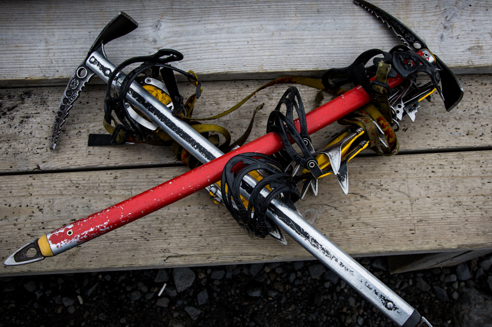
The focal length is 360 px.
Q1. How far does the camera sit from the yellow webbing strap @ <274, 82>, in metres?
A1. Around 0.639 m

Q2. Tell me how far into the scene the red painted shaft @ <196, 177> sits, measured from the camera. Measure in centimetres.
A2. Around 52.1 cm

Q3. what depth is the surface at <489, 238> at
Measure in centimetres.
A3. Around 61.4 cm

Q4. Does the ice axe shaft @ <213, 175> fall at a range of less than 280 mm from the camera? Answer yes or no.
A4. No

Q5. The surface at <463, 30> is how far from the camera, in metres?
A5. Around 0.660 m

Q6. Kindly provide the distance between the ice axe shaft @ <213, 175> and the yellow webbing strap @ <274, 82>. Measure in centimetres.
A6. Around 22.1 cm

